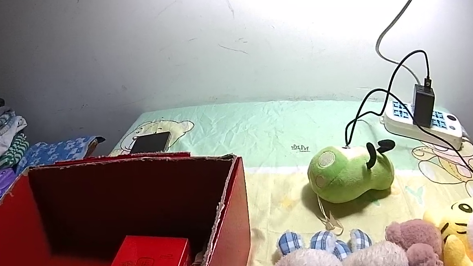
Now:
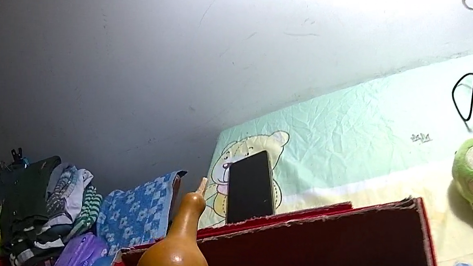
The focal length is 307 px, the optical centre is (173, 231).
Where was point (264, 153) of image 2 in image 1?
[167, 133]
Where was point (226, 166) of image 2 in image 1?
[135, 138]
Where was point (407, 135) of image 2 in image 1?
[289, 144]
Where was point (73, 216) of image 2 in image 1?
[0, 152]
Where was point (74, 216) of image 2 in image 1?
[1, 153]
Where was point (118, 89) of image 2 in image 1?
[71, 55]
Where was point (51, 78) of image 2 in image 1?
[20, 31]
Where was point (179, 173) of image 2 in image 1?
[97, 138]
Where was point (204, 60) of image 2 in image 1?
[147, 50]
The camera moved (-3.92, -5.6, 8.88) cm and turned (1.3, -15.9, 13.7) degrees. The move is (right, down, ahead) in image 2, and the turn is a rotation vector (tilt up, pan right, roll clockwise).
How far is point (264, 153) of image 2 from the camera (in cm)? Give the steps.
Same point in image 1: (167, 133)
Lens distortion: too large to triangulate
Depth by eye ≈ 43.2 cm
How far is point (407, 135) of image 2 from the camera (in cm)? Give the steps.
Same point in image 1: (289, 144)
Lens distortion: too large to triangulate
Depth by eye ≈ 28.4 cm
